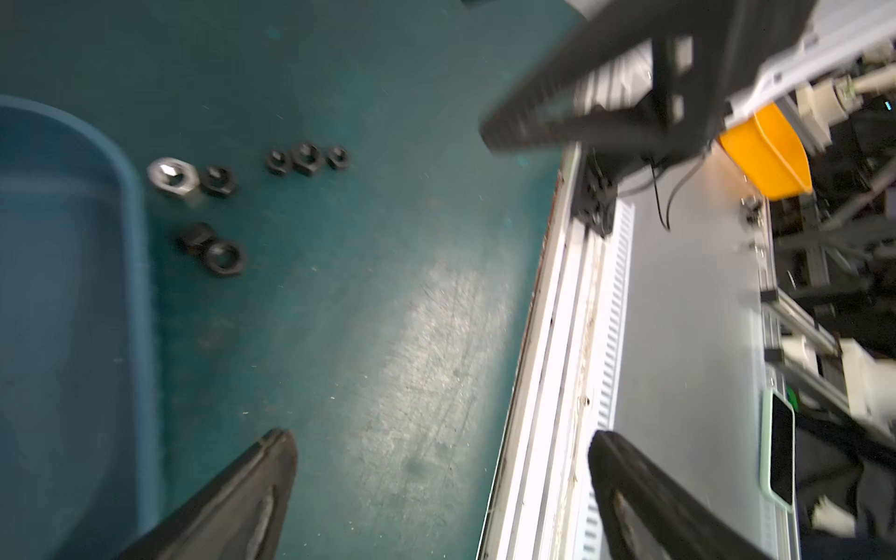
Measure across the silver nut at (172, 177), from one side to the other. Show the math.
True size ≈ 2.3 cm
Edge pixels: (167, 191), (179, 160)
Size in pixels = √((179 − 167)² + (191 − 160)²) = 33 px
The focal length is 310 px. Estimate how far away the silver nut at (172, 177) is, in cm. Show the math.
Distance = focal length × true size ÷ size in pixels = 310 × 2.3 ÷ 33 = 21.6 cm
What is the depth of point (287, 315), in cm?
23.7
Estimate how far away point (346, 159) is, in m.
0.275
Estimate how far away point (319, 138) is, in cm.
27.5
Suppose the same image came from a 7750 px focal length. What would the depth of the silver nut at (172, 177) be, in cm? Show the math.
Distance = focal length × true size ÷ size in pixels = 7750 × 2.3 ÷ 33 = 540.2 cm
